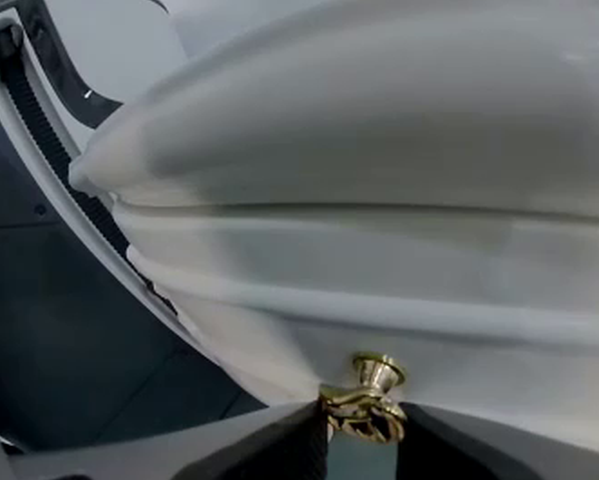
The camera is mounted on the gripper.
Prompt: From the camera's point of view, is the spot at pixel x=382, y=432 or the spot at pixel x=485, y=247 farther away?
Response: spot at pixel x=382, y=432

Prompt: From the camera's point of view, is the spot at pixel x=134, y=301 or the spot at pixel x=247, y=422 farther away?
Response: spot at pixel x=134, y=301

Prompt: From the camera's point of view, is the spot at pixel x=245, y=265 or the spot at pixel x=113, y=281 farther away?
Response: spot at pixel x=113, y=281

Prompt: distance from camera to the spot at pixel x=218, y=243? (Unit: centimetres)
Response: 11.0

Prompt: Estimate, in the real 3D scene, the distance from the spot at pixel x=113, y=281 to the spot at pixel x=134, y=301. (Unit: centimetres)
Response: 4.4

Prompt: What's the 3D distance the spot at pixel x=382, y=432 to the spot at pixel x=245, y=265? (Unit: centimetres)
Response: 8.3

Prompt: How far do you reckon the spot at pixel x=247, y=422 is from the spot at pixel x=218, y=243? (Unit: centimetres)
Response: 6.6

